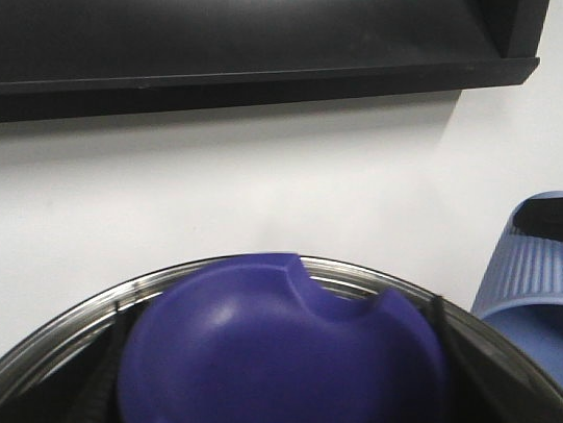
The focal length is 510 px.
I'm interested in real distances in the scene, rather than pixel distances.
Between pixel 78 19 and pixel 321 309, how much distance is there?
267 mm

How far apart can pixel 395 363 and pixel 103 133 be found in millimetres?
326

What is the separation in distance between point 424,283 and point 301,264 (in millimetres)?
488

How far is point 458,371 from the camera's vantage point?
8.0 centimetres

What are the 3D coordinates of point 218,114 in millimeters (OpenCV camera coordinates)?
(-50, -76, 397)

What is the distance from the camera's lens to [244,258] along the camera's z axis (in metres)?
0.102

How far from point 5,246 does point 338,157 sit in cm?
27.3

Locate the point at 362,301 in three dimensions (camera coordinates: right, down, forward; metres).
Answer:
(0.015, 0.016, 0.093)

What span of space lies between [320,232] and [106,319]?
0.362 m

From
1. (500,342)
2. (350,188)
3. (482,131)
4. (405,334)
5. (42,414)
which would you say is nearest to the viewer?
(42,414)

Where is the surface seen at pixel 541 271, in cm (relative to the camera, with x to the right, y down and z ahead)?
(11.8, 2.7, 23.3)

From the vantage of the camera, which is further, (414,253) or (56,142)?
(414,253)

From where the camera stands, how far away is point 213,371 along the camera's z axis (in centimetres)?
9.2

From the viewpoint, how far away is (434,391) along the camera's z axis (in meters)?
0.083

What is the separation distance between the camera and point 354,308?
0.304 feet

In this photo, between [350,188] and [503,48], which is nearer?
[503,48]

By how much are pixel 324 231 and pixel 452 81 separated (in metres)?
0.174

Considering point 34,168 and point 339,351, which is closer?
point 339,351

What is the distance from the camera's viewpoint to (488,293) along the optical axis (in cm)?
24.5

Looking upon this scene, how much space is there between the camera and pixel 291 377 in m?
0.092

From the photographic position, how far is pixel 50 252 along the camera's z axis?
1.258 ft

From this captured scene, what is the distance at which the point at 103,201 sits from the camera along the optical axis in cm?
38.5

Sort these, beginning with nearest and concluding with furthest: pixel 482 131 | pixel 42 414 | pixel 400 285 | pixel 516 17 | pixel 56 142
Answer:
pixel 42 414, pixel 400 285, pixel 56 142, pixel 516 17, pixel 482 131
